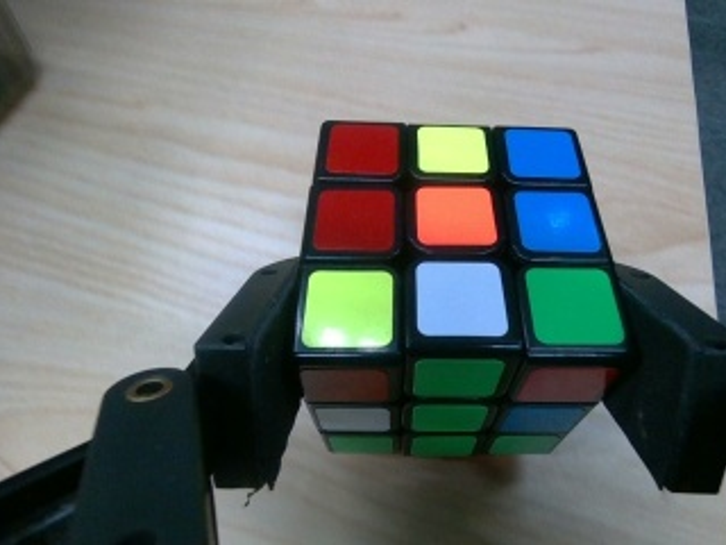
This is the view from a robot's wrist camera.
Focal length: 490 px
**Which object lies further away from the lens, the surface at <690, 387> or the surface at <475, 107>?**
The surface at <475, 107>

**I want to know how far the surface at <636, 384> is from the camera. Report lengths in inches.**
2.9 inches

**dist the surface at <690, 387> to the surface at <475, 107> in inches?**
6.5 inches

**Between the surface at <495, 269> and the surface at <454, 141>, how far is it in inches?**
1.1 inches

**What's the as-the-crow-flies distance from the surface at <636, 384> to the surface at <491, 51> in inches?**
7.6 inches

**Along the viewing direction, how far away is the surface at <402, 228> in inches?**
3.2 inches

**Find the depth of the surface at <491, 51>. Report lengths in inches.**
8.8 inches

